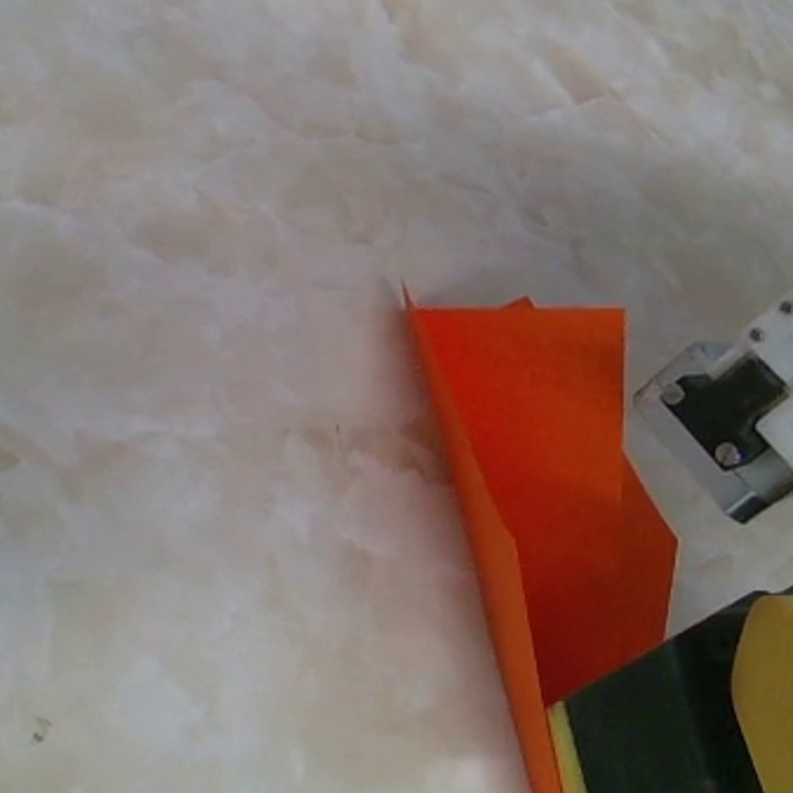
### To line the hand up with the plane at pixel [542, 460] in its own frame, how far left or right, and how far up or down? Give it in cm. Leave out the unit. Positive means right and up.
(8.6, -10.3)

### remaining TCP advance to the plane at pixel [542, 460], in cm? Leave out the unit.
17.5

